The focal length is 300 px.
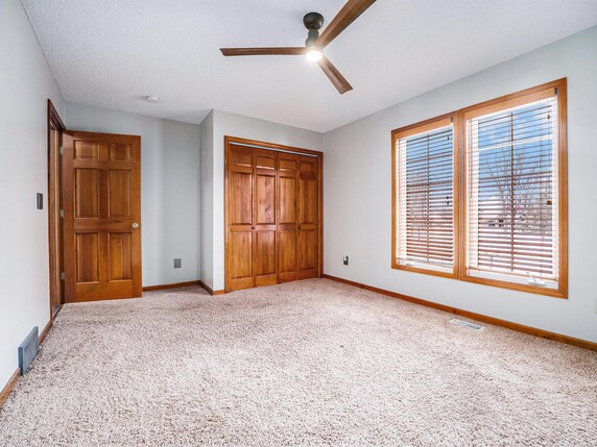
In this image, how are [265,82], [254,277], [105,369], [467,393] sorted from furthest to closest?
[254,277] → [265,82] → [105,369] → [467,393]

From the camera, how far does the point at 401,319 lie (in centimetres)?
302

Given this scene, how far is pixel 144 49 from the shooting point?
270cm

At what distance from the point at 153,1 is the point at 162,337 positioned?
2603 millimetres

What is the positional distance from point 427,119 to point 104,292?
14.8 ft

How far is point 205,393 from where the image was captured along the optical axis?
5.82 ft

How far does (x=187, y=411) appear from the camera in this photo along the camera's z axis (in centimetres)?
161

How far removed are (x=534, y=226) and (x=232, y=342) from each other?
2856mm

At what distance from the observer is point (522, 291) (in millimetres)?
2649

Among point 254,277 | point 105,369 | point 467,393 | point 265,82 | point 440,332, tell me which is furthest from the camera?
point 254,277

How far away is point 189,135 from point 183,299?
250cm

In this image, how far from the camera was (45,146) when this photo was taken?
274cm

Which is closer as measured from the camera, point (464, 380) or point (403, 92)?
point (464, 380)

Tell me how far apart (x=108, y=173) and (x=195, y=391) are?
3.20 meters

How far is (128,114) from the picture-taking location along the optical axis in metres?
4.30

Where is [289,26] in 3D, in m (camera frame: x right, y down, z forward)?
(-0.06, -1.54, 2.33)

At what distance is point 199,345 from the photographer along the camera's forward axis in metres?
2.46

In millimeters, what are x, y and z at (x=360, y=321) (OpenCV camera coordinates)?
(634, 992, 2984)

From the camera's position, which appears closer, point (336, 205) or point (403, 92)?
point (403, 92)

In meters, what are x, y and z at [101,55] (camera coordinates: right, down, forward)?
(-1.80, -1.55, 2.81)

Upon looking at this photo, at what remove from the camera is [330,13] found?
2173mm

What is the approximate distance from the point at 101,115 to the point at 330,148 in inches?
132

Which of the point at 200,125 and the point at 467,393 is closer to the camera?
the point at 467,393
